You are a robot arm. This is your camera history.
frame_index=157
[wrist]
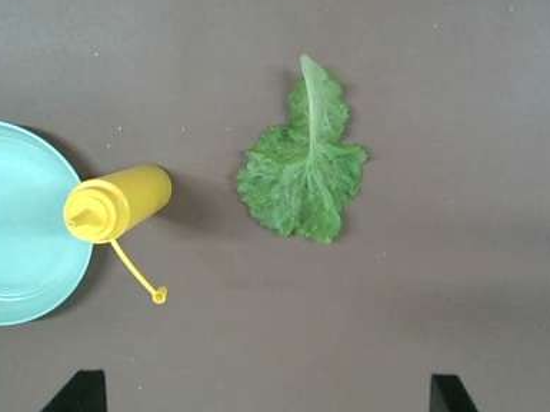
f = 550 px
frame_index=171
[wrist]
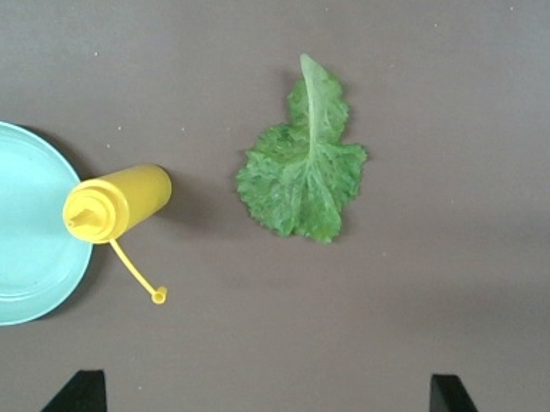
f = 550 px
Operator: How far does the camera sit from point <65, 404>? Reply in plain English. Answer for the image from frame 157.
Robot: The z-distance from the camera to point <65, 404> is 5.3 inches.
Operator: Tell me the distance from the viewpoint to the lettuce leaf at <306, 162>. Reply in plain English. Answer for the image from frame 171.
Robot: The camera is separated from the lettuce leaf at <306, 162> by 20.2 inches.
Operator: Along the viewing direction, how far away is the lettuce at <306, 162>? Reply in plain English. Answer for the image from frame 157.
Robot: The lettuce at <306, 162> has a depth from the camera of 20.3 inches.
